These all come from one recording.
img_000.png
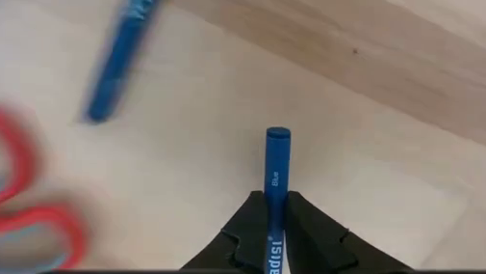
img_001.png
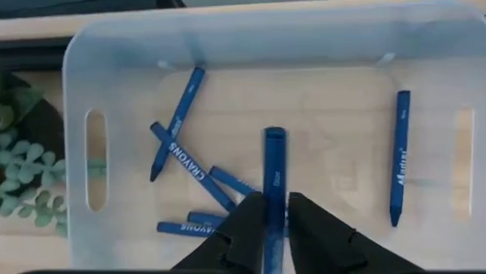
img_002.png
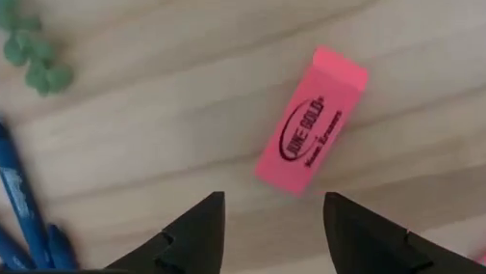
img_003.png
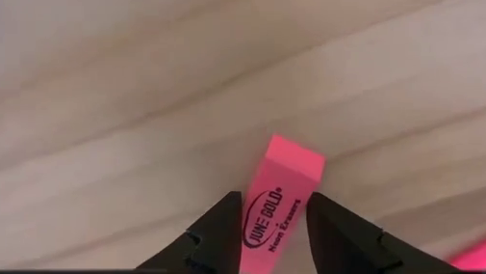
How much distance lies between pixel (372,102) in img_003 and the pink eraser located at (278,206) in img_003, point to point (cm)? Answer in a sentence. Pixel (372,102) in img_003 and the pink eraser located at (278,206) in img_003 are 4.4 cm apart.
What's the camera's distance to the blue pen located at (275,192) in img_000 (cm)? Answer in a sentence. Looking through the camera, the blue pen located at (275,192) in img_000 is about 10.1 cm away.
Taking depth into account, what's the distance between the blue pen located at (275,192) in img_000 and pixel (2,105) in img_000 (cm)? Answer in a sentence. The vector from the blue pen located at (275,192) in img_000 to pixel (2,105) in img_000 has a length of 10.6 cm.
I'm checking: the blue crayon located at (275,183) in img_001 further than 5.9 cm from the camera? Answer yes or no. Yes.
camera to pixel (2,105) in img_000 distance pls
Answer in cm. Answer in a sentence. Measured from the camera, pixel (2,105) in img_000 is 11.9 cm away.
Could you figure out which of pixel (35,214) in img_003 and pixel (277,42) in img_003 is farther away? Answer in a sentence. Seen from the camera, of pixel (35,214) in img_003 and pixel (277,42) in img_003 the further one is pixel (35,214) in img_003.
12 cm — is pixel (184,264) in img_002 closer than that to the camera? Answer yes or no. Yes.
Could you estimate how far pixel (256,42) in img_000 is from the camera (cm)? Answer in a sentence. Looking through the camera, pixel (256,42) in img_000 is about 10.2 cm away.
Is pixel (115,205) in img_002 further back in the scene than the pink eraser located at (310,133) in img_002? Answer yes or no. Yes.
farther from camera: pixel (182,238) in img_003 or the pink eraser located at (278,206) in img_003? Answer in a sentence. Ranking pixel (182,238) in img_003 and the pink eraser located at (278,206) in img_003 by depth, the farther comes out as the pink eraser located at (278,206) in img_003.
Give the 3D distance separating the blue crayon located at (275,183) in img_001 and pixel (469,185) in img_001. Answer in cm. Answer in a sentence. The straight-line distance between the blue crayon located at (275,183) in img_001 and pixel (469,185) in img_001 is 17.4 cm.
